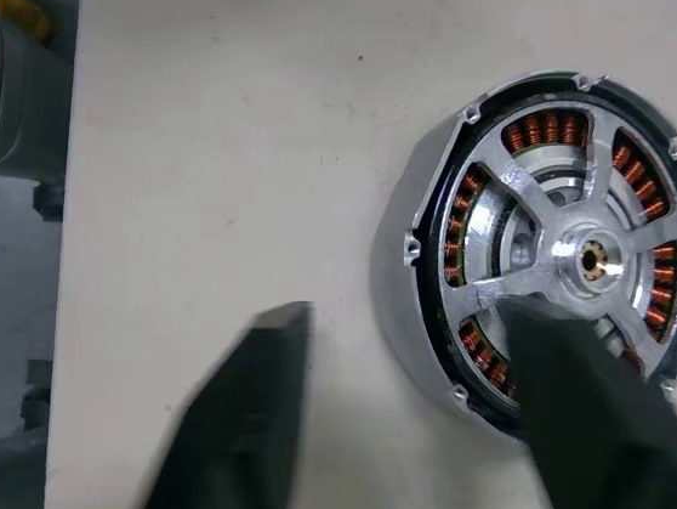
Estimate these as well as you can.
Q1. How far do you reckon the spot at <98, 278> is from the spot at <318, 128> (cm)?
A1. Close to 6.8cm.

Q2. distance from camera to the spot at <248, 244> (cm)?
A2. Maybe 12.5cm.

Q3. camera to the spot at <415, 265> distance pls
Give it in cm.
A3. Maybe 11.3cm.

